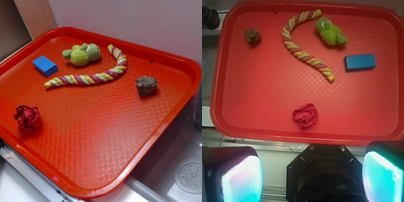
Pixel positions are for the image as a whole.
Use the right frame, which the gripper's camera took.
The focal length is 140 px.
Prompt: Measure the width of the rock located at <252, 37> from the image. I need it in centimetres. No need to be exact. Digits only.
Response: 3

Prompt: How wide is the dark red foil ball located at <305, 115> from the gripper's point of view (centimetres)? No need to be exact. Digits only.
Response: 4

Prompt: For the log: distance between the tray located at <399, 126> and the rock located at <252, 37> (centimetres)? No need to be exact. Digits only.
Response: 36

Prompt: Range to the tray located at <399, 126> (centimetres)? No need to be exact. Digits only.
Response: 28

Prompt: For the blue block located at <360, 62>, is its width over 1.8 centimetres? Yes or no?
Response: Yes

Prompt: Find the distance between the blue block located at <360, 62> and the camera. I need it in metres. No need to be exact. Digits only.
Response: 0.28

